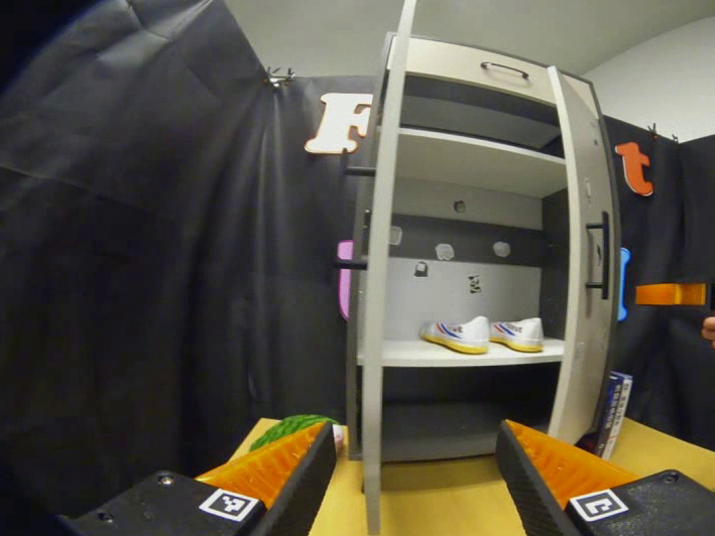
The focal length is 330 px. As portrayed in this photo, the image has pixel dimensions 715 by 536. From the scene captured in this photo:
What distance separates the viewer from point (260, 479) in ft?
0.30

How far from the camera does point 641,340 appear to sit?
775 mm

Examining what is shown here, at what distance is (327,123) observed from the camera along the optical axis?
3.290 feet

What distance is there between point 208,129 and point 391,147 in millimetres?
676

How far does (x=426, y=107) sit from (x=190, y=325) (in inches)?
33.00

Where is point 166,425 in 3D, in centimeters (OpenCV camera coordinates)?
(-45.0, 38.0, 54.8)

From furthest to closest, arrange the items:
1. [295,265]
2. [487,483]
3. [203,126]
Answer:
1. [295,265]
2. [203,126]
3. [487,483]

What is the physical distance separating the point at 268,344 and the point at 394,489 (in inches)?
24.65

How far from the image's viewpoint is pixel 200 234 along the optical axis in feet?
2.49

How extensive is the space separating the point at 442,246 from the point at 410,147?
0.29 metres

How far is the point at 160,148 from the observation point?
0.53 m

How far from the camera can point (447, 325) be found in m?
0.59

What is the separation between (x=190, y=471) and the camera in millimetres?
575

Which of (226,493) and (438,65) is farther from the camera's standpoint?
(438,65)

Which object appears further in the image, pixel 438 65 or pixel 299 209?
pixel 299 209

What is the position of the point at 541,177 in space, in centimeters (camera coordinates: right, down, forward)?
(42.2, -25.2, 64.5)

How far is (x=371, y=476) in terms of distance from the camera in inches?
9.58

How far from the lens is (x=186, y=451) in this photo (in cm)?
58.8

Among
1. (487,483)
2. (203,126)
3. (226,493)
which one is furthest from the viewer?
(203,126)

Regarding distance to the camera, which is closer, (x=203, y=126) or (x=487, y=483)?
(x=487, y=483)

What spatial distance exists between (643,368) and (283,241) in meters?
1.36

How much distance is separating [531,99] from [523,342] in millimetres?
597

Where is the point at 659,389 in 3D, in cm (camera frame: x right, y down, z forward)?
(112.2, 52.4, 73.2)
